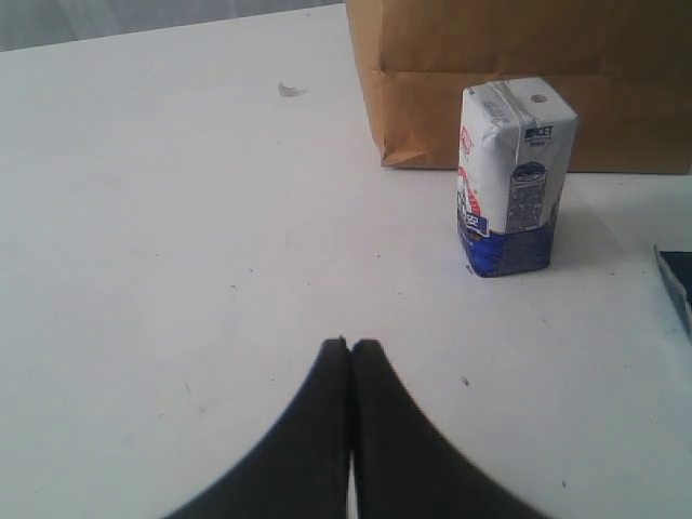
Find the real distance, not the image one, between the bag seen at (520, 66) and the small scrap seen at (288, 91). ~24.7 cm
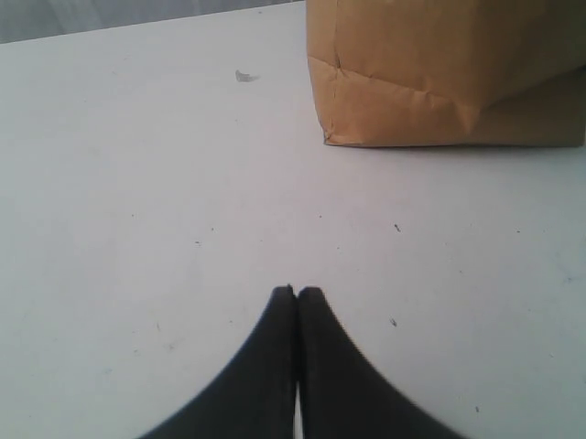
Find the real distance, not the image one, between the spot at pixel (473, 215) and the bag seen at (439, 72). ~9.2 cm
